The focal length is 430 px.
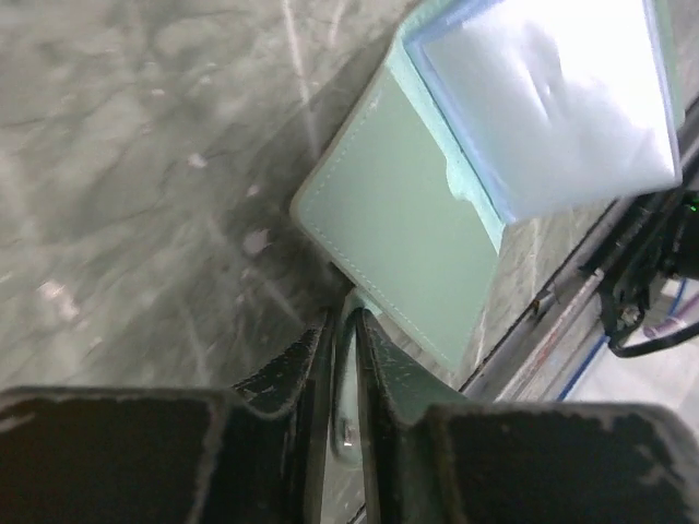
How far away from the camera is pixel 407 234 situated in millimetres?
145

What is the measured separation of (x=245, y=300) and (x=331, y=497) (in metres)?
0.102

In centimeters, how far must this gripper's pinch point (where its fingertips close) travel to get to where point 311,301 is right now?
1.5

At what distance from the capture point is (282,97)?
124 mm

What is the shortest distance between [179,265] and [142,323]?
0.019 meters

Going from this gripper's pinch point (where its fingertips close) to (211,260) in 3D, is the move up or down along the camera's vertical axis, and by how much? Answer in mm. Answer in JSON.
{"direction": "up", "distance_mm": 20}

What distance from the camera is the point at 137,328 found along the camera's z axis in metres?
0.116

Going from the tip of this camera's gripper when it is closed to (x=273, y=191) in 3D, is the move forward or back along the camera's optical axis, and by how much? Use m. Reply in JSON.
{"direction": "back", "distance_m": 0.019}

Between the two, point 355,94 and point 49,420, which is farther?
point 355,94

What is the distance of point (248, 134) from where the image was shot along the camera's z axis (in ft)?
0.398

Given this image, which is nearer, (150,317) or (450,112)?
(150,317)

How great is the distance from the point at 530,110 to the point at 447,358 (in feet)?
0.317

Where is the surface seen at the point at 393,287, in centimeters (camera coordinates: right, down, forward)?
(1.5, 0.8, 14.4)

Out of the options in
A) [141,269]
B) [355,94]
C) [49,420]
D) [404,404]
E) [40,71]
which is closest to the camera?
[49,420]

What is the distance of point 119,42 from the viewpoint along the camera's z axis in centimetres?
9.8

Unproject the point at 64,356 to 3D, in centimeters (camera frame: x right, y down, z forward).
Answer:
(-7.2, 2.3, 10.7)

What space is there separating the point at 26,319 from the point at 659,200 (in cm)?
37.4

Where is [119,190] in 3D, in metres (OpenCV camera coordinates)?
(-0.057, -0.018, 0.105)

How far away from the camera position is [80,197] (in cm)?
10.1

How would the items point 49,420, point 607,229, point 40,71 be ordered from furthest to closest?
point 607,229 > point 40,71 > point 49,420

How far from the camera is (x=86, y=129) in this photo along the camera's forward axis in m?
0.099

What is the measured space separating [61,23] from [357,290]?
4.24 inches

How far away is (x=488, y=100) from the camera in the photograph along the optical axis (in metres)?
0.149

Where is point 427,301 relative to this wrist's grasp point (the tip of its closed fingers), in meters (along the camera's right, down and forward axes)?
(0.028, -0.005, 0.007)

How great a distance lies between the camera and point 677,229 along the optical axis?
303 mm

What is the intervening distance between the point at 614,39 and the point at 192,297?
0.153 meters

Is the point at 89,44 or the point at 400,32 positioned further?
the point at 400,32
